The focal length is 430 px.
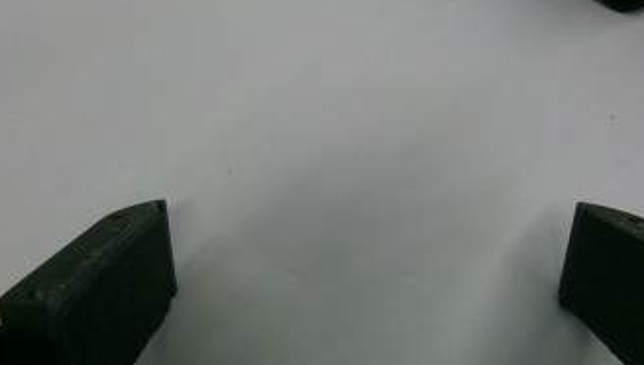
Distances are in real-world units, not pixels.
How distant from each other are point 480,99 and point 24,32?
145 mm

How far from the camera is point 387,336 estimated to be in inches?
3.64

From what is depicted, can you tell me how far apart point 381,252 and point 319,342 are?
0.084 feet

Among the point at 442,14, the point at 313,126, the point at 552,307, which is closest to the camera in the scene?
the point at 552,307

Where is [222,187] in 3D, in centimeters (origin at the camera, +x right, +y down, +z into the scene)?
(-2.6, 0.1, 11.1)

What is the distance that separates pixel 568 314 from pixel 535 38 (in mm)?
86

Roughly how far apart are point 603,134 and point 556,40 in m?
0.04

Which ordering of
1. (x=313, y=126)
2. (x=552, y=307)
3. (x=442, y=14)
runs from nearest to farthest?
(x=552, y=307), (x=313, y=126), (x=442, y=14)

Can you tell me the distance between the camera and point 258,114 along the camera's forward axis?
0.12m

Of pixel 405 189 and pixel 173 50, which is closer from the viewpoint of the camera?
pixel 405 189

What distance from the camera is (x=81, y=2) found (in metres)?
0.14

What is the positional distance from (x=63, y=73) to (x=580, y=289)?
0.486ft

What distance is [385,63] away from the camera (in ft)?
0.42

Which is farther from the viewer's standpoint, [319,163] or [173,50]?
[173,50]

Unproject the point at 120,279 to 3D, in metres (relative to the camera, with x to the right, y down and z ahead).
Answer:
(-0.032, 0.016, 0.068)

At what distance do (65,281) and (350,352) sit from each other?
0.06 meters

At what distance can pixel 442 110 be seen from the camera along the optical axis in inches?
4.76

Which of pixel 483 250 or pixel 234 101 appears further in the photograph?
pixel 234 101

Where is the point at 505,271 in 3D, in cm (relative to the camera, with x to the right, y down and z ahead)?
(4.3, 2.1, 9.9)

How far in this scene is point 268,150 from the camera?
11.6 cm

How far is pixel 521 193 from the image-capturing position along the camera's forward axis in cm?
10.8

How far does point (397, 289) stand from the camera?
3.83 inches

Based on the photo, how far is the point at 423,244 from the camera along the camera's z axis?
10.2cm
